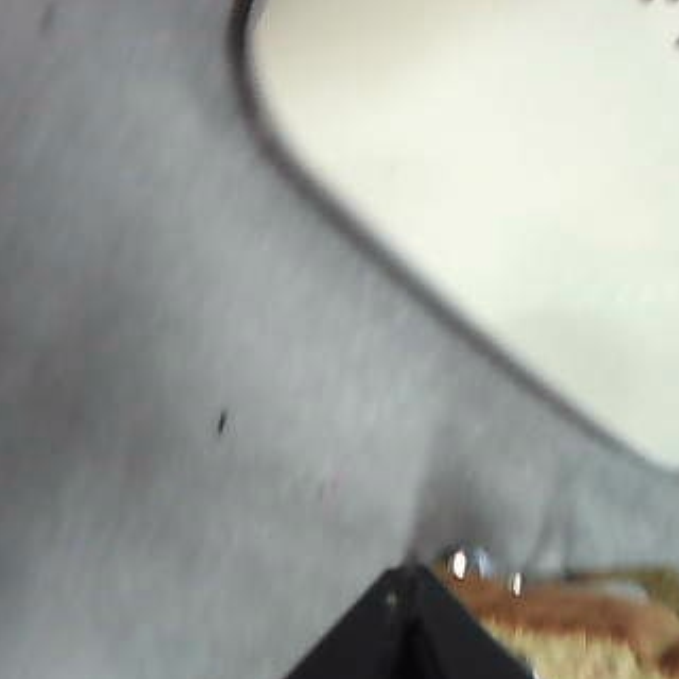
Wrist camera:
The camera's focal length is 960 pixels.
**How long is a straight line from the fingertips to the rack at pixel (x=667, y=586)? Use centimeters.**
Roughly 20.6 centimeters.

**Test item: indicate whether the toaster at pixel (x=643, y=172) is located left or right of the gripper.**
Hmm, right.

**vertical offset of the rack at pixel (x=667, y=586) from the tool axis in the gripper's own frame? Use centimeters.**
The gripper's vertical error to the rack at pixel (x=667, y=586), expressed in its own frame, is 9.2 centimeters down.

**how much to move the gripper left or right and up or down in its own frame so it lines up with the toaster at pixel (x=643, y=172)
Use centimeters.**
It's 5.9 centimeters to the right and 4.1 centimeters up in the gripper's frame.

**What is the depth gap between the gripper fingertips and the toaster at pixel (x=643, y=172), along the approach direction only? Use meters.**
0.142 meters along the approach axis.

